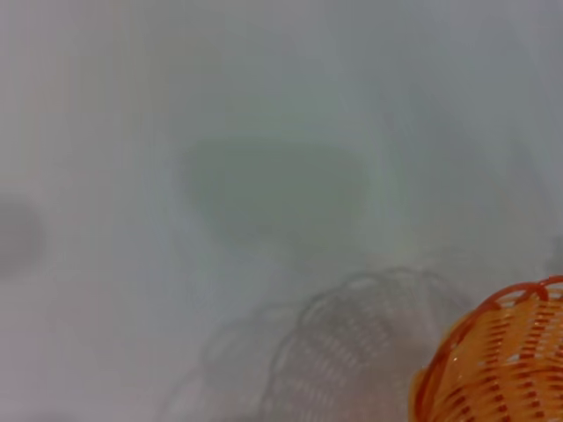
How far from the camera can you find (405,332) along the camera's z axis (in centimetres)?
29.8

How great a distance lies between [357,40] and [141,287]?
0.23 m

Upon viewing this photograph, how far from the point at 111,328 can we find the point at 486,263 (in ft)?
0.85

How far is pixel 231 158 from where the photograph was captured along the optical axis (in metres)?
0.27

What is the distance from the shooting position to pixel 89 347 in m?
0.20

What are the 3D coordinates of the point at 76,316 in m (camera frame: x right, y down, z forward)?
(-0.074, 0.038, 0.201)

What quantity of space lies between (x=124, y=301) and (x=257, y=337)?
2.47 inches

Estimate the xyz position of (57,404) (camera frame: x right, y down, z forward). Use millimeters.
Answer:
(-75, 66, 187)

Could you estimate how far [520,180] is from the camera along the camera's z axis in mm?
426

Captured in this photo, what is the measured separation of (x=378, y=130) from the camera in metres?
0.34

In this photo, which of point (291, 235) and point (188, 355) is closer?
point (188, 355)

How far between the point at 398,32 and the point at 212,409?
298 mm

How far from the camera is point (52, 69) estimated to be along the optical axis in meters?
0.23

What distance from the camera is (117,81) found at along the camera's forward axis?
0.804 ft

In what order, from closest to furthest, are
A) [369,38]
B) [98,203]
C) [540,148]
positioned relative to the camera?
[98,203], [369,38], [540,148]

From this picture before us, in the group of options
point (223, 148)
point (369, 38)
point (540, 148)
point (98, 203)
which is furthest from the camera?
point (540, 148)

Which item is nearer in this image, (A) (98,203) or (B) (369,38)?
(A) (98,203)

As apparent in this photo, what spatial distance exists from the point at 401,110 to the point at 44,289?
0.847ft

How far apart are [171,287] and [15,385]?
6.8cm

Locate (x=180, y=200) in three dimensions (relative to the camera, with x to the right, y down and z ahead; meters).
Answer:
(-0.043, -0.006, 0.243)

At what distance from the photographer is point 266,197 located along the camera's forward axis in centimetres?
27.3

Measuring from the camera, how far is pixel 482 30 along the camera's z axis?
0.47 metres
